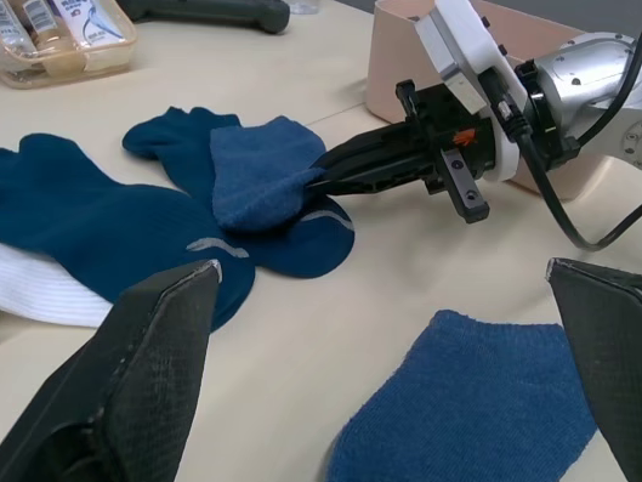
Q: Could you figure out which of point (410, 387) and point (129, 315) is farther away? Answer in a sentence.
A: When point (410, 387) and point (129, 315) are compared by camera distance, the farther is point (410, 387).
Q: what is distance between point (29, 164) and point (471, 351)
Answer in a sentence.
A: The segment joining point (29, 164) and point (471, 351) has a length of 286 mm.
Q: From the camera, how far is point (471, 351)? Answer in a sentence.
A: From where the picture was taken, point (471, 351) is about 235 mm away.
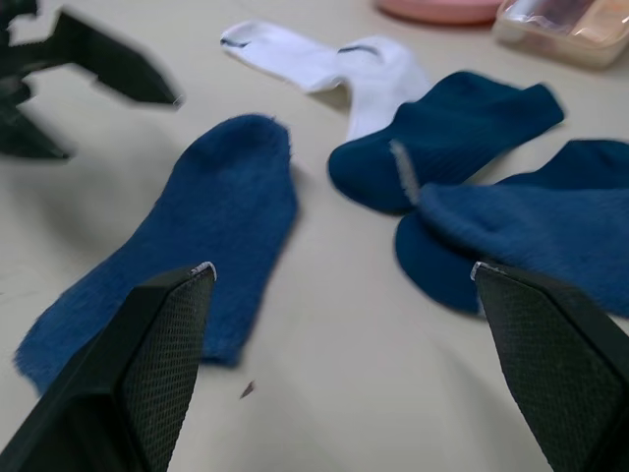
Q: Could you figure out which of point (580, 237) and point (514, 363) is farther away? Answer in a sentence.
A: When point (580, 237) and point (514, 363) are compared by camera distance, the farther is point (580, 237).
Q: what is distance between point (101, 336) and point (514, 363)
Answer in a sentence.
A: The segment joining point (101, 336) and point (514, 363) has a length of 83 mm.
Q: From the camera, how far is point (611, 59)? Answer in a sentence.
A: From where the picture was taken, point (611, 59) is about 337 mm away.
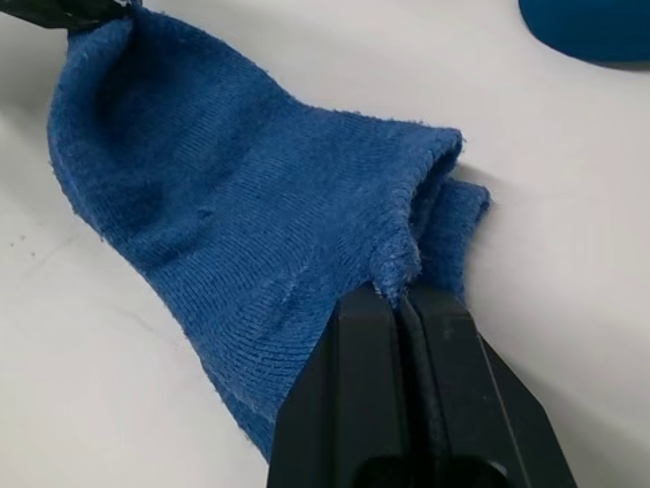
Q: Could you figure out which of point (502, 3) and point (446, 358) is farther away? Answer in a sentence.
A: When point (502, 3) and point (446, 358) are compared by camera distance, the farther is point (502, 3).
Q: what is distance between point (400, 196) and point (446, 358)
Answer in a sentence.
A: The segment joining point (400, 196) and point (446, 358) has a length of 50 mm.
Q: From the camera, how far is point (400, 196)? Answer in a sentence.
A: From where the picture was taken, point (400, 196) is about 111 mm away.
